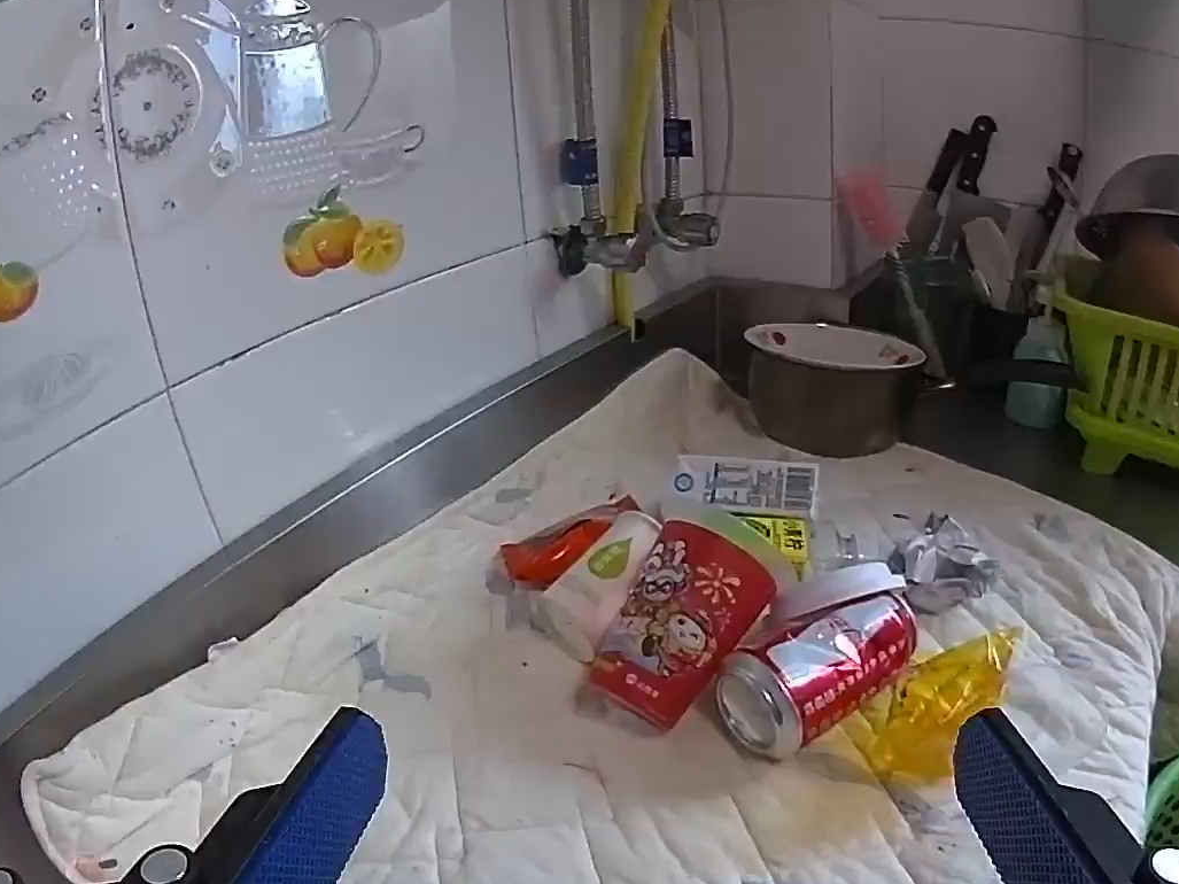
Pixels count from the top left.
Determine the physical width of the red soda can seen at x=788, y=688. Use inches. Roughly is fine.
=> Around 2 inches across.
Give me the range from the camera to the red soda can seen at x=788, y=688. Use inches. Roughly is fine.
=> Its depth is about 13 inches.
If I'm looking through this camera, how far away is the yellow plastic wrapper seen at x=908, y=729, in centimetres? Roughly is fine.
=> Depth: 34 centimetres.
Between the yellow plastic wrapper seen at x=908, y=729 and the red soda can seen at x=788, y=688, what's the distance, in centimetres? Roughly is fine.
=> That's roughly 7 centimetres.
